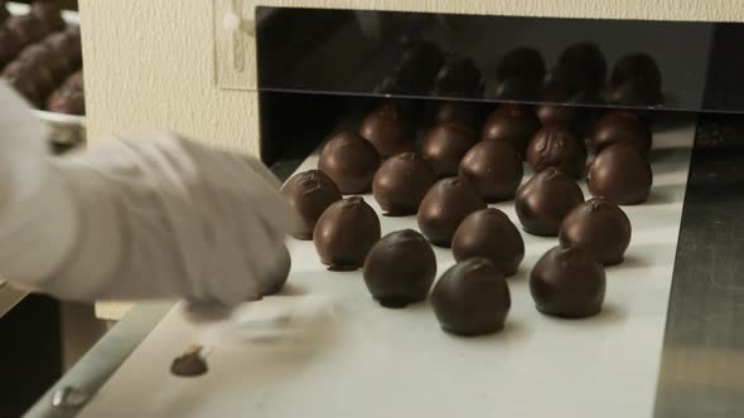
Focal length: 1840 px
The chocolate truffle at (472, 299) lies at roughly 27.5 in from the camera.
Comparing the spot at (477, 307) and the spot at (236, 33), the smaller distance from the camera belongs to the spot at (477, 307).
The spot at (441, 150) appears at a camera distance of 34.5 in.
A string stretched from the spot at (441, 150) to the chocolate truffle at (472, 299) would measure 7.4 in.
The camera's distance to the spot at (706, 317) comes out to 28.3 in.
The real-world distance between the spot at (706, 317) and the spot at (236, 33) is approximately 11.5 in.
